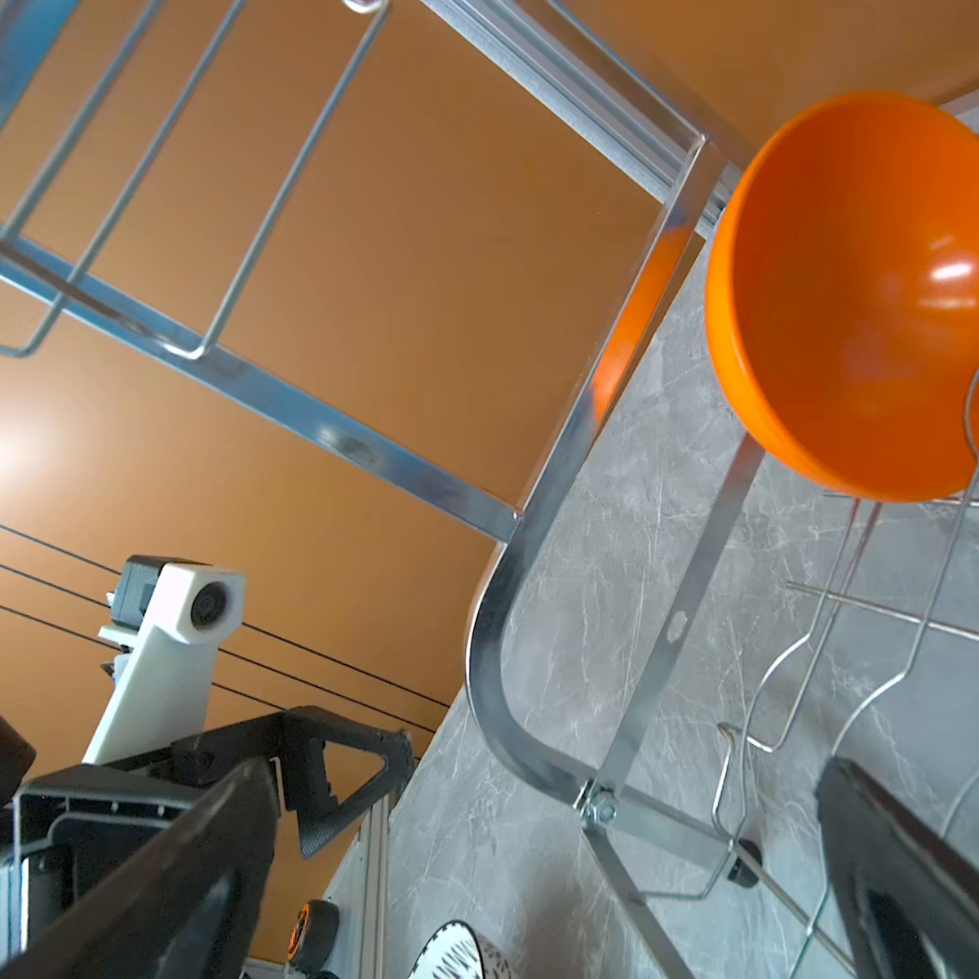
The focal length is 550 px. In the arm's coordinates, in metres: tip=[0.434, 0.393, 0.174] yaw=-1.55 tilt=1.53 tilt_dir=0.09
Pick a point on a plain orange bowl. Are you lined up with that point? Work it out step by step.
Plain orange bowl: at (881, 250)
Going straight down, the gripper lands: right of the picture
Error right in the picture ~ 0.112 m (measured parallel to the ground, though from here the point appears left of the landing spot)
Error up in the picture ~ 0.134 m
Picture right, in the arm's axes = (cos(yaw), sin(yaw)) = (cos(-1.55), sin(-1.55)) = (0.021, -1.000)
Picture up, in the arm's axes = (-sin(yaw), cos(yaw)) = (1.000, 0.021)
Move = error right * picture right + error up * picture up = 0.112 * (0.021, -1.000) + 0.134 * (1.000, 0.021) = (0.136, -0.109) m
Target = tip + move = (0.434, 0.393) + (0.136, -0.109) = (0.570, 0.284) m
Distance to move = sqrt(0.136**2 + (-0.109)**2) = 0.174 m
Lined up (within 0.02 m)? 0.174 >= 0.02, so no
